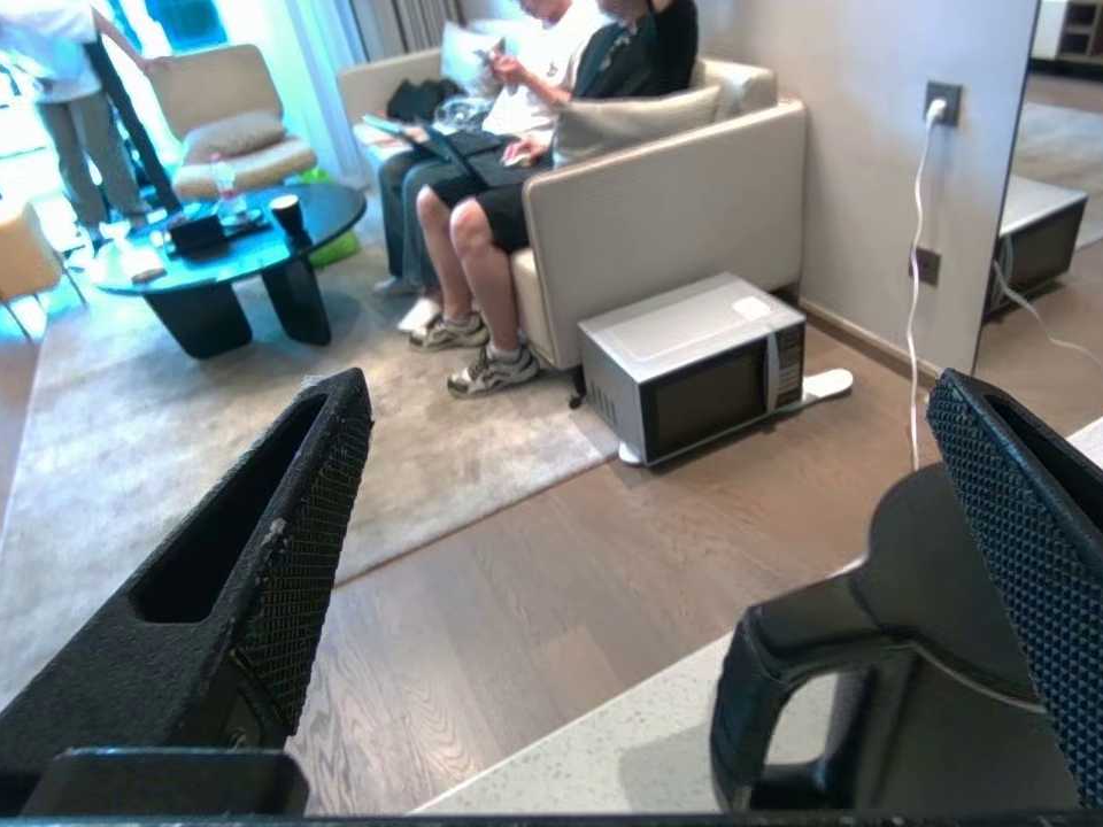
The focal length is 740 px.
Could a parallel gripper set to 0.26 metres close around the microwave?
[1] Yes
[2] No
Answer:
2
